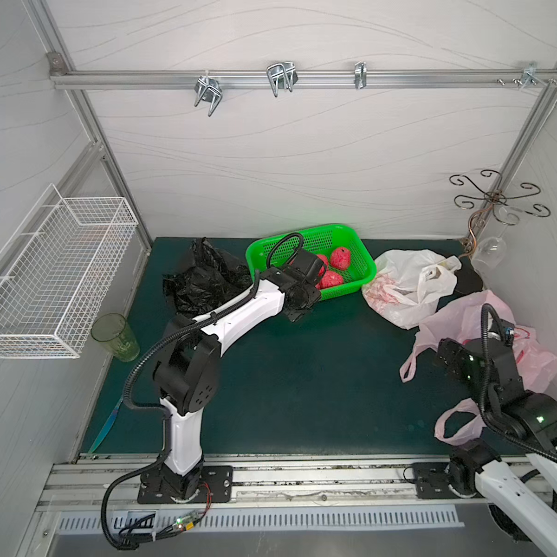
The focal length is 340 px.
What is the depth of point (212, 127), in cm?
94.9
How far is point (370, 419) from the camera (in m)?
0.816
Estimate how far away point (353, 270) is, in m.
1.144
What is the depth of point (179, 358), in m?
0.532
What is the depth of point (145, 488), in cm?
73.7
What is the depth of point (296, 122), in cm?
94.0
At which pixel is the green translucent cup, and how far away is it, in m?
(112, 328), 0.857 m
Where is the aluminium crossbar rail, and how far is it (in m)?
(59, 78), 0.786 m
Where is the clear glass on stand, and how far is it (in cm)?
(492, 249), 89.2 cm
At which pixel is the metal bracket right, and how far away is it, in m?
(529, 74), 0.782 m
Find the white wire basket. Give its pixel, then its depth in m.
(41, 296), 0.696 m
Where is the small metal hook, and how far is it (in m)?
(360, 78), 0.802 m
